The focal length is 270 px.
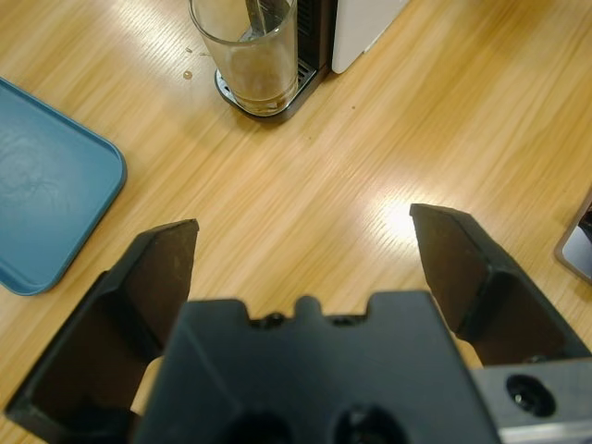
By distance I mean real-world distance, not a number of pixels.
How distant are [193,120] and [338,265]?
0.21 metres

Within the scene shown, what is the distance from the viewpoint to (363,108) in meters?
0.28

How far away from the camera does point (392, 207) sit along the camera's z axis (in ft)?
0.89

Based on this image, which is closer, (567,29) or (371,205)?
(371,205)

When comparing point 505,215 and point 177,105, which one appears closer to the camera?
point 505,215

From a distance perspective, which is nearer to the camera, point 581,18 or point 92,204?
point 92,204

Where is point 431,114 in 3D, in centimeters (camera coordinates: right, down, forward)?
(13.3, -12.9, 28.2)

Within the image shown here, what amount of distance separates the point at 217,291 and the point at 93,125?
0.22m

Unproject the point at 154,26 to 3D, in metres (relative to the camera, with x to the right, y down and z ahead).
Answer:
(-0.165, -0.238, 0.301)

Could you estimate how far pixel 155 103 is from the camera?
0.946 ft

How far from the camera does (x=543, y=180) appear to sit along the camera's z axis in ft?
0.89

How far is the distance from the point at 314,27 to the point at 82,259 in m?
0.30

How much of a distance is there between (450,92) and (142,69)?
328mm

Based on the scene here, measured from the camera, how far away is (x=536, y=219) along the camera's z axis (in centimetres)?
26.5

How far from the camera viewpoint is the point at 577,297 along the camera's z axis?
0.833ft

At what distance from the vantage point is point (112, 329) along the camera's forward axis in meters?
0.07

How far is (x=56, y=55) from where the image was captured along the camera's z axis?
0.30 m
